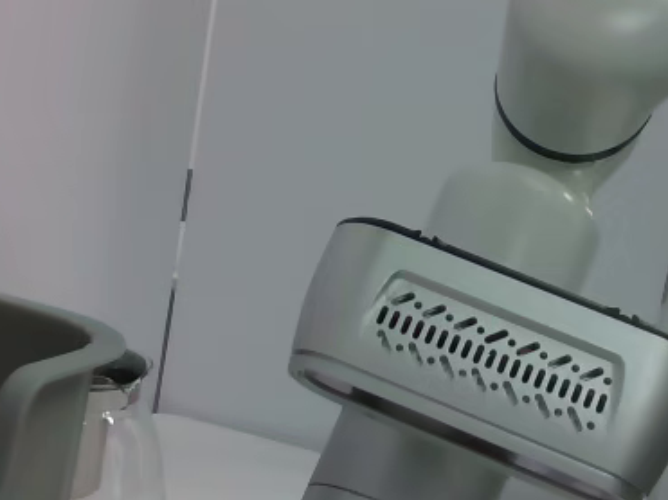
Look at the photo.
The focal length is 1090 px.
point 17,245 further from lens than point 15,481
Yep
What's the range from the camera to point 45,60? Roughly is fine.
72 cm
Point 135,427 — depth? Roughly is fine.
61 cm
